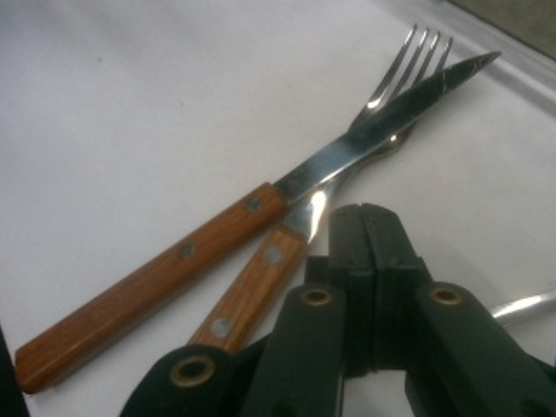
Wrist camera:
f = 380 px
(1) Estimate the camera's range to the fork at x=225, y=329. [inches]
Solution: 4.5 in, roughly.
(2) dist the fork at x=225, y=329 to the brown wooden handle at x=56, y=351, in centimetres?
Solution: Roughly 5.4 cm in a straight line.
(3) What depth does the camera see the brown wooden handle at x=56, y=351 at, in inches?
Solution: 4.6 in or so.
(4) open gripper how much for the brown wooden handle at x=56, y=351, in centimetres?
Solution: 1.3 cm
